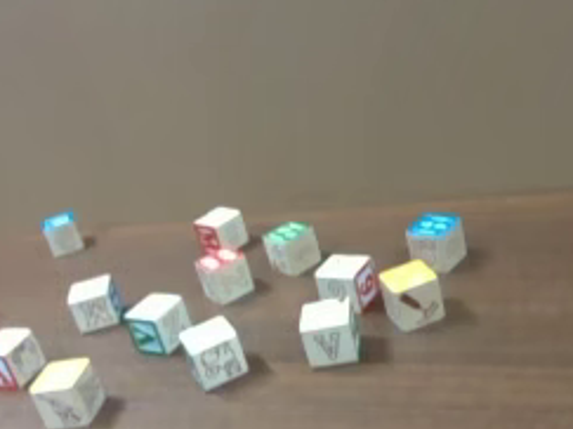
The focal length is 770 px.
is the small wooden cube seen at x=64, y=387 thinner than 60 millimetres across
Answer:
Yep.
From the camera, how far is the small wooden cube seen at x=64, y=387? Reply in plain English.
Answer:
Approximately 450 millimetres.
